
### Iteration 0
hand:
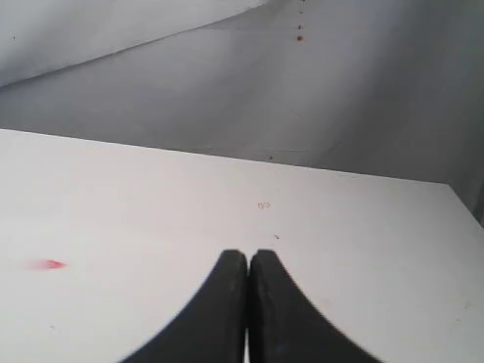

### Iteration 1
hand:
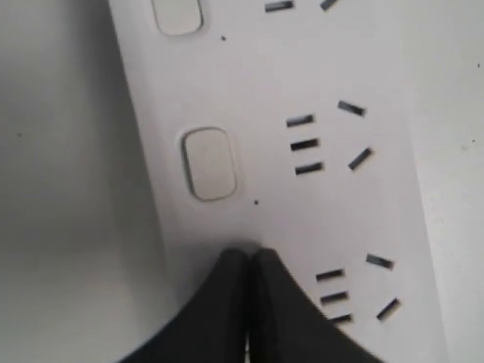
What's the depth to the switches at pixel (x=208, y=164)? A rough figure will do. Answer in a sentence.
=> That's 5 inches.
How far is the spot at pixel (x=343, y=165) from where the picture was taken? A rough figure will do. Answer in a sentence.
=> The spot at pixel (x=343, y=165) sits about 5 inches away.
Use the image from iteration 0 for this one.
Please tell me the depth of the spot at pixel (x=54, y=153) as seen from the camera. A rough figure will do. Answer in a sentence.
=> I'd estimate 25 inches.
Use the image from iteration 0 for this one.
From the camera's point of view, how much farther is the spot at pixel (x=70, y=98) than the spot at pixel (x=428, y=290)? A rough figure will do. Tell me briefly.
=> By about 12 inches.
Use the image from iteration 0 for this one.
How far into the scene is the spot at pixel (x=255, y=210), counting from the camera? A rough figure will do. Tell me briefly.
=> Somewhere near 22 inches.
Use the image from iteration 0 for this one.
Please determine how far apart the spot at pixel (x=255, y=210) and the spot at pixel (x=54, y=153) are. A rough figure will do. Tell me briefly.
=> Estimated: 11 inches.
